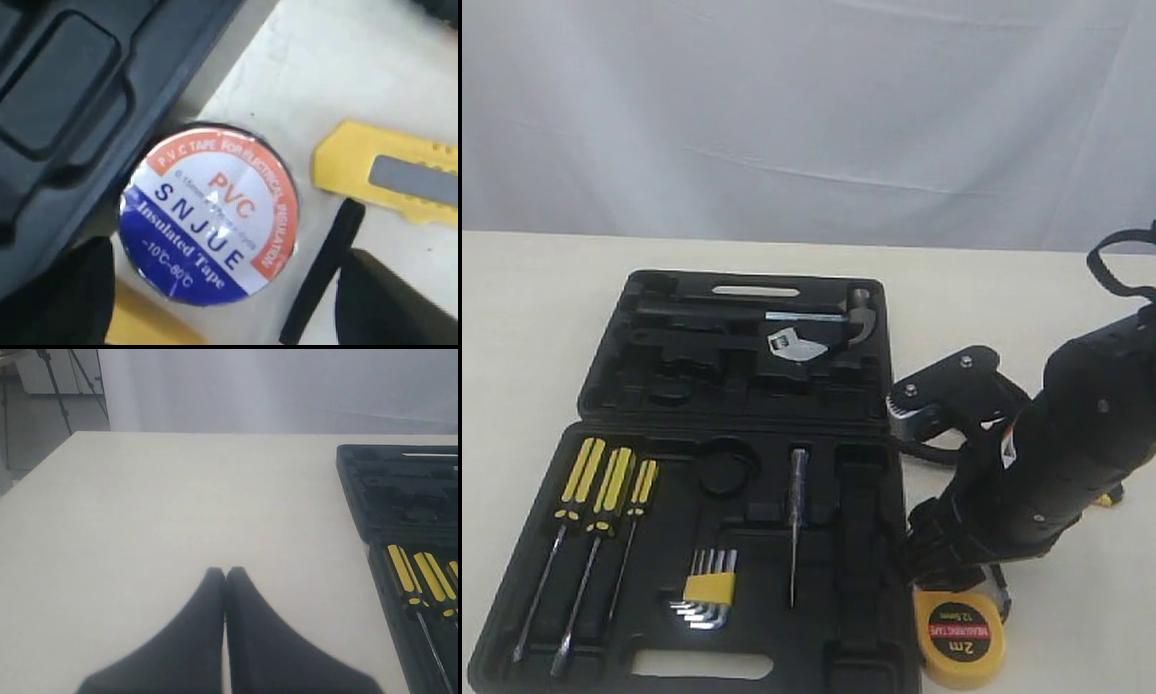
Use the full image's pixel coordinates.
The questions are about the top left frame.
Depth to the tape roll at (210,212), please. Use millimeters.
133 millimeters

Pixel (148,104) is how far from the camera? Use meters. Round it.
0.12 meters

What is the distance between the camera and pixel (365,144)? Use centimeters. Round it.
14 centimeters

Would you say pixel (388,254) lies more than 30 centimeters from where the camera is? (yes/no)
No

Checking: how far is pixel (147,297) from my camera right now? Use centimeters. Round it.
15 centimeters

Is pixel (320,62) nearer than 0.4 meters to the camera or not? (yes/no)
Yes

